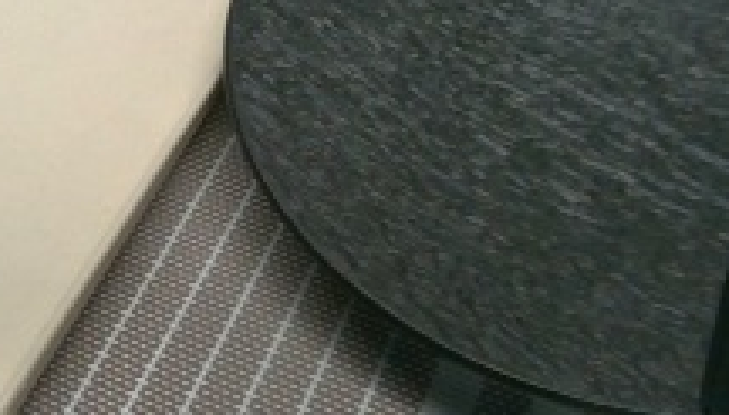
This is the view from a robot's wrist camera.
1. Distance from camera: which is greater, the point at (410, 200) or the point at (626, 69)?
The point at (626, 69).
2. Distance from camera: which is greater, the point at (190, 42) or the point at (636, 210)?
The point at (190, 42).
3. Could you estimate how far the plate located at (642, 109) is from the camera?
20.3 cm.
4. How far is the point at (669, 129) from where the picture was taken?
20.0 cm.
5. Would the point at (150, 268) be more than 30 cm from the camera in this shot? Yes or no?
No.
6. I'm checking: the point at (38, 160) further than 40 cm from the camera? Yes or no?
No.
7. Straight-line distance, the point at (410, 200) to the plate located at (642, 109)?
7.0 cm.
